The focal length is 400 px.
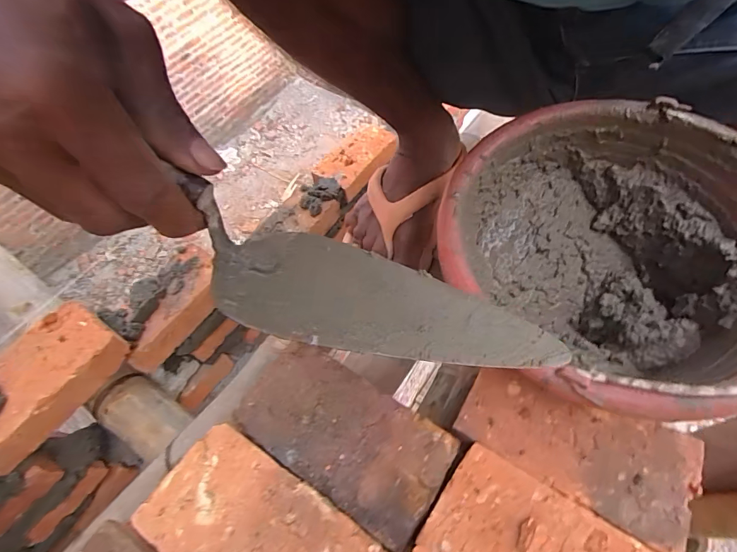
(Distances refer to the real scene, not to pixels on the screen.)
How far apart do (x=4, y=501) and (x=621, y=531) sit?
539 millimetres

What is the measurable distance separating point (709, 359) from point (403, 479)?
0.23 metres

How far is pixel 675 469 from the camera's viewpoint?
0.840 ft

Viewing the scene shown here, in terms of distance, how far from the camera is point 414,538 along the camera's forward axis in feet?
0.84

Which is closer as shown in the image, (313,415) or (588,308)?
(313,415)

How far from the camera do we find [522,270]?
0.33m

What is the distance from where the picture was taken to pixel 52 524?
47.3 centimetres

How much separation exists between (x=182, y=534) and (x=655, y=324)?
14.45 inches

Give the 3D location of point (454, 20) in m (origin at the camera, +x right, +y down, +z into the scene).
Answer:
(0.066, -0.195, 0.299)

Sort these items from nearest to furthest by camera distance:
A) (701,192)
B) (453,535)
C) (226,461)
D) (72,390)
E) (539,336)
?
1. (539,336)
2. (453,535)
3. (226,461)
4. (701,192)
5. (72,390)

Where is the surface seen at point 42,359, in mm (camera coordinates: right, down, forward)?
(-322, 82, 410)

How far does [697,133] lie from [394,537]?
0.37m

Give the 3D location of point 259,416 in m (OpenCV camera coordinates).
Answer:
(-0.081, 0.105, 0.304)

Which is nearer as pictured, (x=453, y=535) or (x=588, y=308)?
(x=453, y=535)

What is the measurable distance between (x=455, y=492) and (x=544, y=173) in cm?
27.7

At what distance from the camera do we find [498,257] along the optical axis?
334mm

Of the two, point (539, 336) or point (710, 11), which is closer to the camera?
point (539, 336)

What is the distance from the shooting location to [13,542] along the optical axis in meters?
0.44

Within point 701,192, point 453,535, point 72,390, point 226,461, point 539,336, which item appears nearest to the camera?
point 539,336

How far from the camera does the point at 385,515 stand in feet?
0.84

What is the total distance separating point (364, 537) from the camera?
0.25 m

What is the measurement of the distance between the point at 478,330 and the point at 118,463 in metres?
0.54

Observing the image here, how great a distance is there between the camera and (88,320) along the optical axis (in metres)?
0.43
